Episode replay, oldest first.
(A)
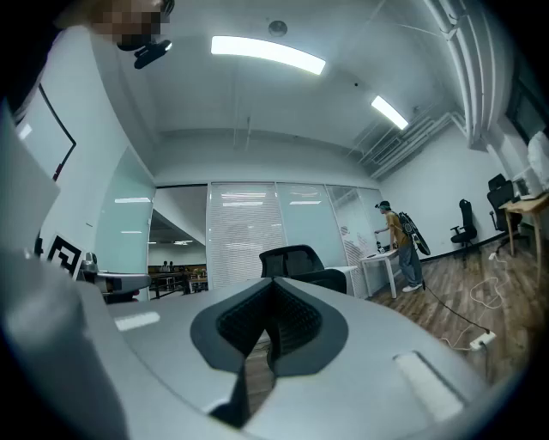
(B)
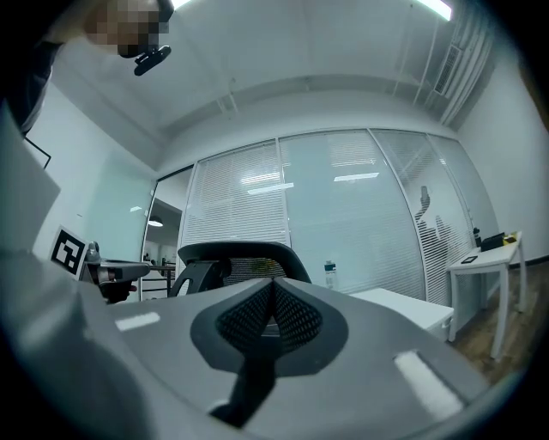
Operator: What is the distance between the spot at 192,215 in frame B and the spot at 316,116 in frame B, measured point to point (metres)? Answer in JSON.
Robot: {"answer_m": 1.85}
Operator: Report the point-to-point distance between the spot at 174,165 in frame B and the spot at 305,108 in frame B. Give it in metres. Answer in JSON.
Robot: {"answer_m": 2.07}
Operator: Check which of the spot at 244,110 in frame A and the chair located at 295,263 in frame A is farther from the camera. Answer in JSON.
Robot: {"answer": "spot at 244,110 in frame A"}
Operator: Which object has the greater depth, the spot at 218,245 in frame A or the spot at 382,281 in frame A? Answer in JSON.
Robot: {"answer": "spot at 382,281 in frame A"}
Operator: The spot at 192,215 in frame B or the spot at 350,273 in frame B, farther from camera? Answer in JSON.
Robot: {"answer": "spot at 192,215 in frame B"}
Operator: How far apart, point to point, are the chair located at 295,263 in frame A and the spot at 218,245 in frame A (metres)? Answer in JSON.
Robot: {"answer_m": 1.38}
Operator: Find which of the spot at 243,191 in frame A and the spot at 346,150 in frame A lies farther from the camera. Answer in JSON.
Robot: {"answer": "spot at 346,150 in frame A"}
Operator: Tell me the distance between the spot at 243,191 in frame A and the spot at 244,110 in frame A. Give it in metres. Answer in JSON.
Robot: {"answer_m": 1.38}
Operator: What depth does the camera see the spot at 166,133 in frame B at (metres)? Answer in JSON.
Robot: {"answer_m": 1.89}
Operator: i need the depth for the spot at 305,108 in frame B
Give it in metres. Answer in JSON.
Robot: {"answer_m": 1.41}
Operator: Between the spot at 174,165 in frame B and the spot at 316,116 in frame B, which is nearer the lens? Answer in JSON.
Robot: {"answer": "spot at 316,116 in frame B"}
